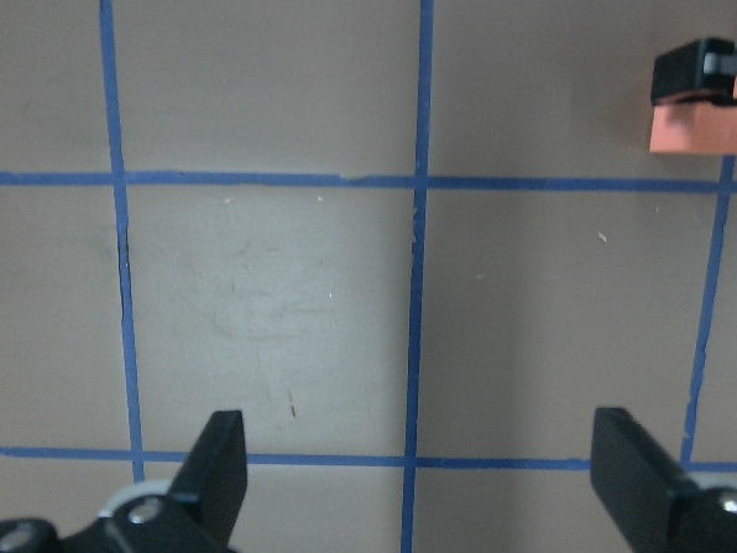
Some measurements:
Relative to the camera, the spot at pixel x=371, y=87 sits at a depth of 44.3 cm.
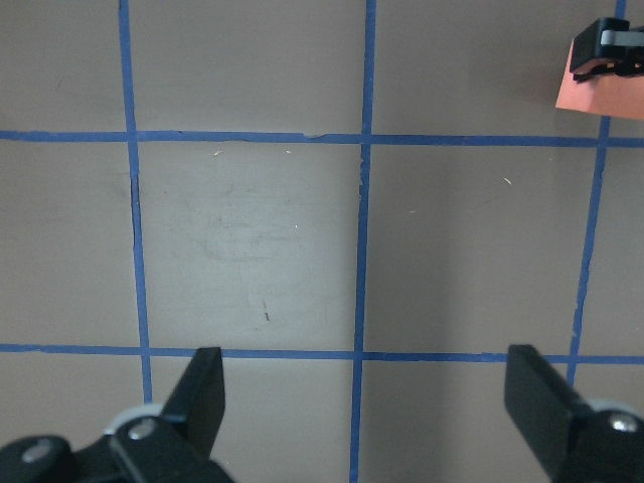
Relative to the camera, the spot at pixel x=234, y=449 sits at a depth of 55.6 cm.
